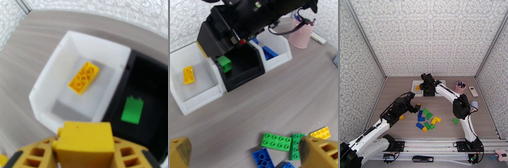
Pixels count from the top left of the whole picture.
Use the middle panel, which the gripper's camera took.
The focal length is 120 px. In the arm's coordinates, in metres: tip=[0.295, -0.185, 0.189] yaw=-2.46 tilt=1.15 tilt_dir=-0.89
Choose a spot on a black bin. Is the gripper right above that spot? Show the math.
Black bin: pixel (246, 78)
Where the gripper would land: (241, 160)
Offset right in the picture ≈ 0.010 m
Offset up in the picture ≈ 0.195 m
Picture right, in the arm's axes = (cos(yaw), sin(yaw)) = (cos(-2.46), sin(-2.46)) = (-0.777, -0.630)
Picture up, in the arm's axes = (-sin(yaw), cos(yaw)) = (0.630, -0.777)
Move = offset right × picture right + offset up × picture up = 0.010 × (-0.777, -0.630) + 0.195 × (0.630, -0.777) = (0.115, -0.158) m
New position = tip + move = (0.295, -0.185) + (0.115, -0.158) = (0.410, -0.343) m
Distance to move = √(0.115² + (-0.158)²) = 0.195 m
Lined up (within 0.02 m)? 0.195 ≥ 0.02, so no
